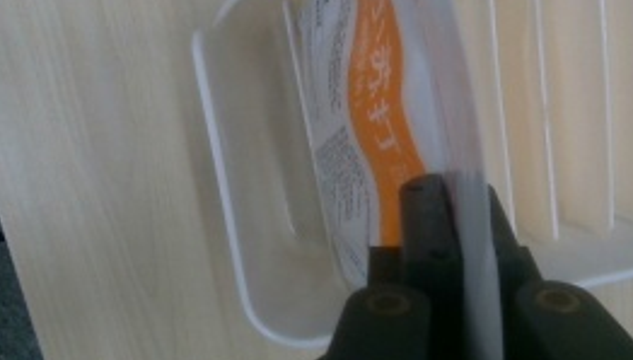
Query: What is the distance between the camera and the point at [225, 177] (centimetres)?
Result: About 20.0 centimetres.
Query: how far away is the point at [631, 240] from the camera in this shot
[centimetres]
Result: About 22.6 centimetres.
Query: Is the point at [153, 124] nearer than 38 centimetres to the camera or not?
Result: Yes.
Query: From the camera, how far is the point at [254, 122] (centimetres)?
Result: About 28.4 centimetres.
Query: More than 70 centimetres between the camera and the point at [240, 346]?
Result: No.
